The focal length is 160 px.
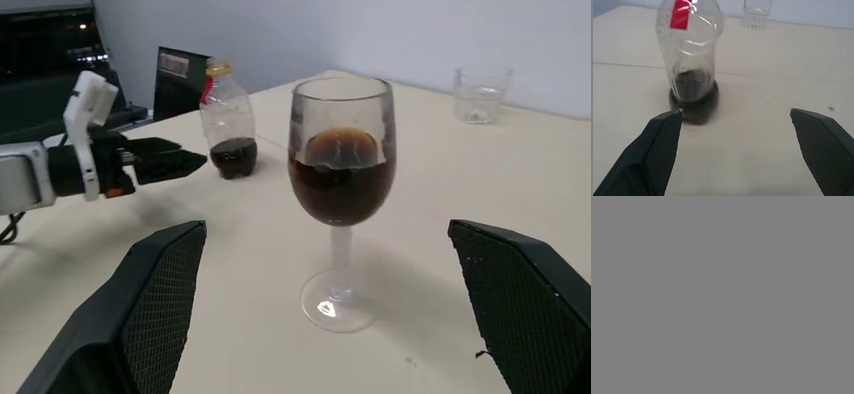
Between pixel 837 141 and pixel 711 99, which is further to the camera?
pixel 711 99

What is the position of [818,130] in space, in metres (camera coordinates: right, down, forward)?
(0.045, 0.014, 0.075)

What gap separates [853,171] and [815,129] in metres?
0.023

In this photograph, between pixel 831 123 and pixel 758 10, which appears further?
pixel 758 10

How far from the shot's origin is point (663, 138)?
72 mm

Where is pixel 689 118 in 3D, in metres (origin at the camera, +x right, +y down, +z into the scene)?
(-0.040, 0.023, 0.191)

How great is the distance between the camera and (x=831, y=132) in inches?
2.66

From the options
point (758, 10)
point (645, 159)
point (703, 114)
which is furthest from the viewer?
point (758, 10)

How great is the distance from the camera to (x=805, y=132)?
0.086m

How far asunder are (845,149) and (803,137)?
2.7 centimetres

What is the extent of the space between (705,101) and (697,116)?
0.058ft

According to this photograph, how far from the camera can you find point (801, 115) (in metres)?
0.090

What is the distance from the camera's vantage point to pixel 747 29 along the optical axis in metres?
0.473

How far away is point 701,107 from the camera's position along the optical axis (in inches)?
6.59

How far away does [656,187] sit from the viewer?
2.53 inches

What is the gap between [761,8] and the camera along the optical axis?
460mm

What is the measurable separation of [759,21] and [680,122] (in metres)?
0.441

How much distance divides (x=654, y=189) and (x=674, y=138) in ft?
0.090

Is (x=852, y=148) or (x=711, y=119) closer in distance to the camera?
(x=852, y=148)

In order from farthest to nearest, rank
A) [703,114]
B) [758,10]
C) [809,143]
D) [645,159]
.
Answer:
[758,10]
[703,114]
[809,143]
[645,159]

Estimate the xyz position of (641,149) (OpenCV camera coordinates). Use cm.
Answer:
(-3.1, 1.9, 6.0)

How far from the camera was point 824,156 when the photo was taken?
7.0cm
